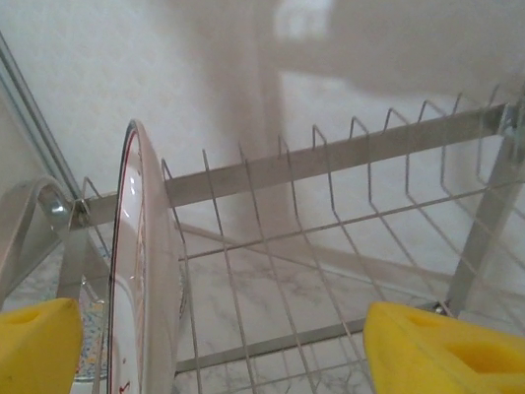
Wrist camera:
required lateral move for the rack leg near [510, 167]: right
TCP approach offset of the rack leg near [510, 167]: 24.4 centimeters
